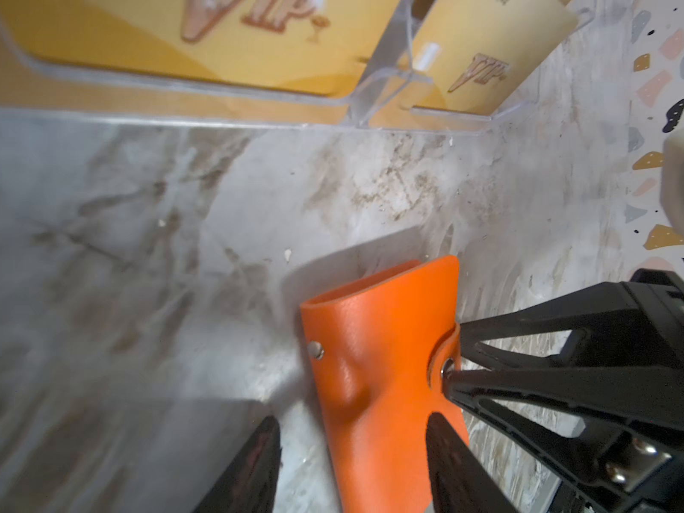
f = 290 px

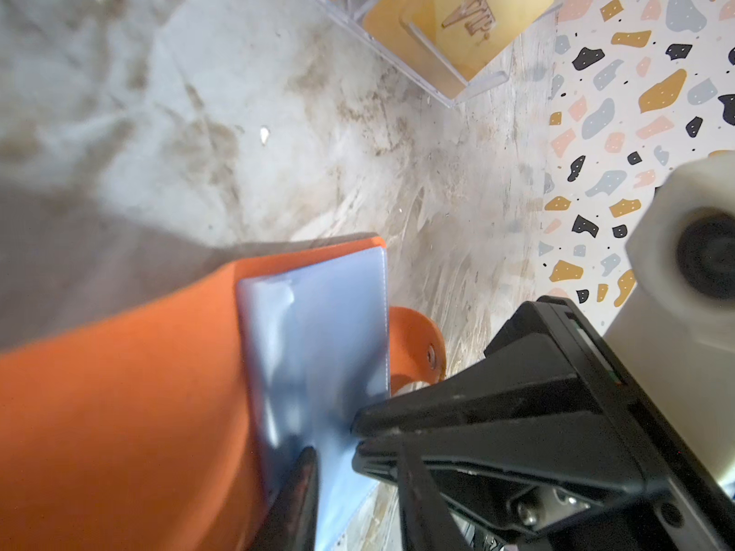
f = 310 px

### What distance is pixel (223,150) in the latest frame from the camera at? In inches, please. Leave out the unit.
2.9

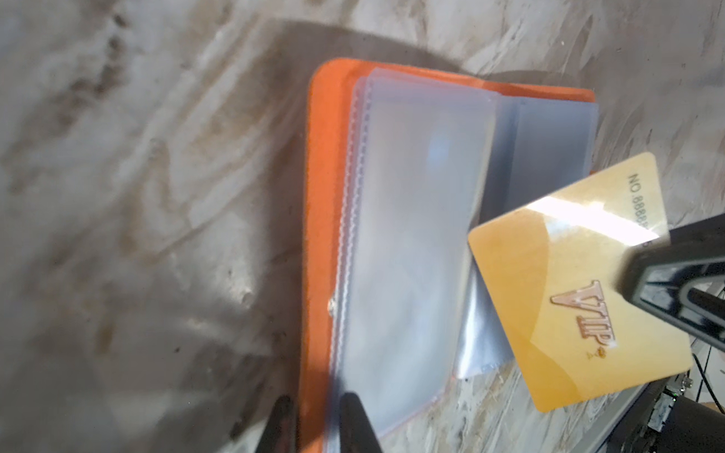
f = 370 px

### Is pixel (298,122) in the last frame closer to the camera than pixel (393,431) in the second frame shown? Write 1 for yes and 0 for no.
1

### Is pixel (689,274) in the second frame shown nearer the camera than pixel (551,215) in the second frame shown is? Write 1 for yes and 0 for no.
1

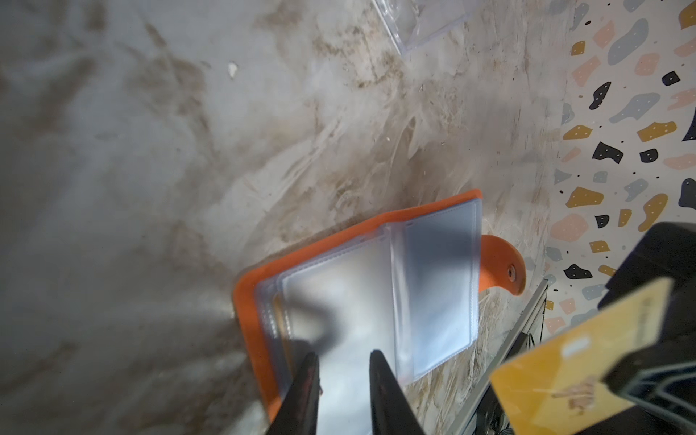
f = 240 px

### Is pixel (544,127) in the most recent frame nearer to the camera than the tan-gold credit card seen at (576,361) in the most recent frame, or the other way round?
tan-gold credit card seen at (576,361) in the most recent frame

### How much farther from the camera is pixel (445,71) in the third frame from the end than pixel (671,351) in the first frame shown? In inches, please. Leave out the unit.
2.0

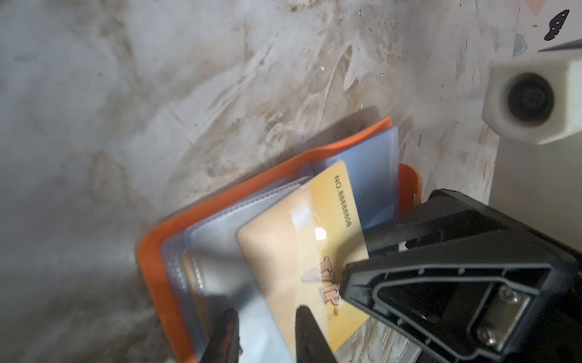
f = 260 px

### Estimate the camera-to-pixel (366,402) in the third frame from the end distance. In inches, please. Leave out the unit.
4.2

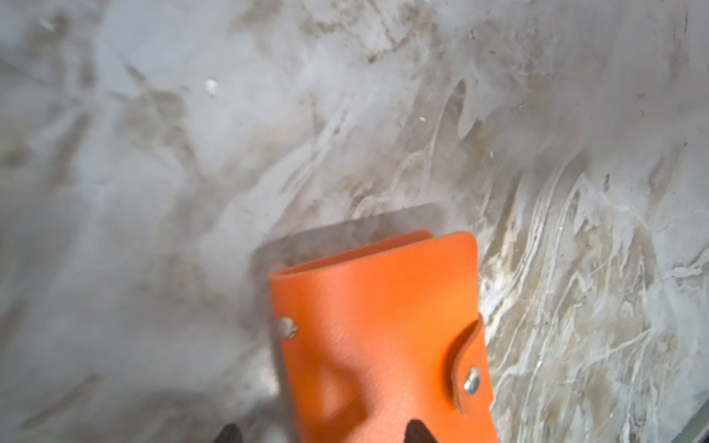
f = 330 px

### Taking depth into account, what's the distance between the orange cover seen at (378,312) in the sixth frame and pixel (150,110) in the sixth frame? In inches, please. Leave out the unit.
3.2

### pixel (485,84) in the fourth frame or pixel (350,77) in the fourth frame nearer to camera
pixel (350,77) in the fourth frame

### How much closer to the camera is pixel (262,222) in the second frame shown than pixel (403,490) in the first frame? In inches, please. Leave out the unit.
1.2

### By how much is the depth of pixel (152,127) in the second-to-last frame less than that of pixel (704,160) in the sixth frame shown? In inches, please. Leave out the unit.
8.0

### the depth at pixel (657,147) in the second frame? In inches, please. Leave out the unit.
21.3

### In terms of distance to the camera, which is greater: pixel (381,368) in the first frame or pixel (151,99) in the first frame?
pixel (381,368) in the first frame

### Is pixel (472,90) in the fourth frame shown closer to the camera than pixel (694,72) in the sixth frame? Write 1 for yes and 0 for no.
1

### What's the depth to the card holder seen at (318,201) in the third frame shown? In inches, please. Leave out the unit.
3.2

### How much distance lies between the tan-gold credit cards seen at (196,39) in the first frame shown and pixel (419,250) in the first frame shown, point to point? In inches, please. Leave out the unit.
4.4

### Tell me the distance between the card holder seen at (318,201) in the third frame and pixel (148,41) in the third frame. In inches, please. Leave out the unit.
1.7

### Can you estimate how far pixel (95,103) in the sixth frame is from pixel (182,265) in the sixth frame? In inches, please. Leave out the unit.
1.7

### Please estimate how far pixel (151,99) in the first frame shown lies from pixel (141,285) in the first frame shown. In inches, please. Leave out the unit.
1.7

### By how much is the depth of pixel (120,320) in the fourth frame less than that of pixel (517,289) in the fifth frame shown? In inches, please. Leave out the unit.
2.0

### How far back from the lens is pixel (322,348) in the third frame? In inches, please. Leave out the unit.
3.6

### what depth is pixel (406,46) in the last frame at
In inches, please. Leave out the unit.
5.1

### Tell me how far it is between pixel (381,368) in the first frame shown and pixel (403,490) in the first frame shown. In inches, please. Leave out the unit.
2.1

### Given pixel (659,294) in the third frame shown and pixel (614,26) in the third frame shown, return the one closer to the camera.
pixel (659,294) in the third frame shown

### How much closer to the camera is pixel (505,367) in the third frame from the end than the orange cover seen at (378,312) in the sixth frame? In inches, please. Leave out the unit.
1.0

